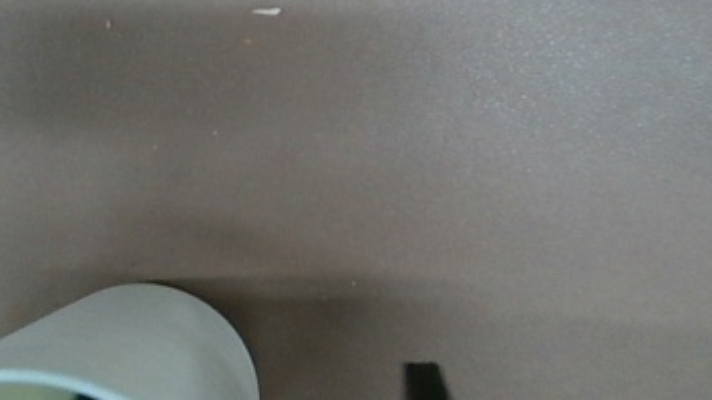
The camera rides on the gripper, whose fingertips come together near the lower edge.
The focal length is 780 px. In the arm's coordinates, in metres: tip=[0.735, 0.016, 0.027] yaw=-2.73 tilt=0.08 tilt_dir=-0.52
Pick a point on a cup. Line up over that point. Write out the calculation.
Cup: pixel (149, 374)
Where the gripper would land: (261, 396)
Gap right in the picture ≈ -0.015 m
Gap up in the picture ≈ 0.018 m
Picture right, in the arm's axes = (cos(yaw), sin(yaw)) = (cos(-2.73), sin(-2.73)) = (-0.916, -0.400)
Picture up, in the arm's axes = (-sin(yaw), cos(yaw)) = (0.400, -0.916)
Move = gap right × picture right + gap up × picture up = -0.015 × (-0.916, -0.400) + 0.018 × (0.400, -0.916) = (0.021, -0.010) m
New position = tip + move = (0.735, 0.016) + (0.021, -0.010) = (0.756, 0.006) m
Distance to move = √(0.021² + (-0.010)²) = 0.023 m
Lined up before the move (within 0.02 m)? 0.023 ≥ 0.02, so no
